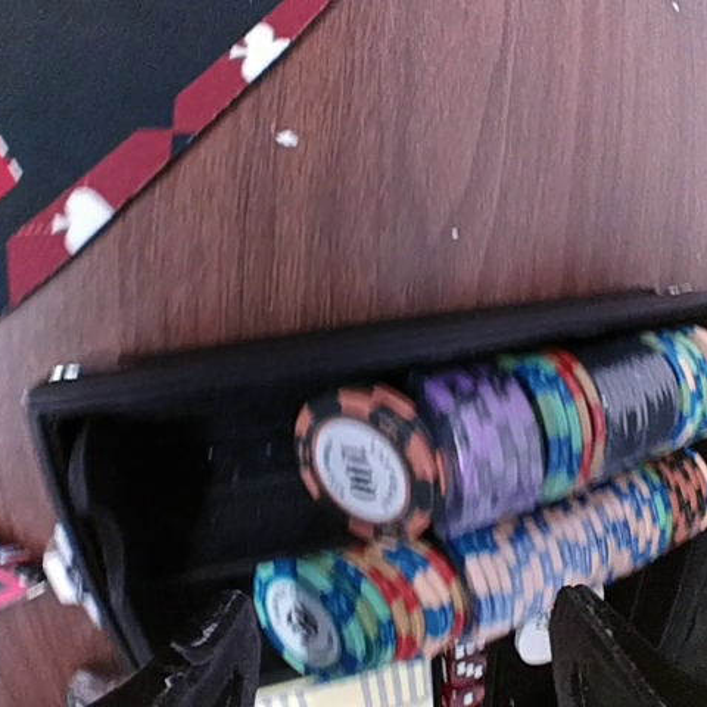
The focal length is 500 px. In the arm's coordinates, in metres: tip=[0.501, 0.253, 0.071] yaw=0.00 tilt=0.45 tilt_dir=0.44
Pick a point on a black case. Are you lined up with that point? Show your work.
Black case: pixel (176, 486)
Going straight down, the gripper lands at: (355, 543)
Gap right in the picture ≈ -0.042 m
Gap up in the picture ≈ 0.014 m
Picture right, in the arm's axes = (cos(yaw), sin(yaw)) = (cos(0.00), sin(0.00)) = (1.000, 0.000)
Picture up, in the arm's axes = (-sin(yaw), cos(yaw)) = (0.000, 1.000)
Move = gap right × picture right + gap up × picture up = -0.042 × (1.000, 0.000) + 0.014 × (0.000, 1.000) = (-0.042, 0.014) m
Target = tip + move = (0.501, 0.253) + (-0.042, 0.014) = (0.459, 0.267) m
Length of the move = √((-0.042)² + 0.014²) = 0.044 m
Lined up (within 0.02 m)? 0.044 ≥ 0.02, so no
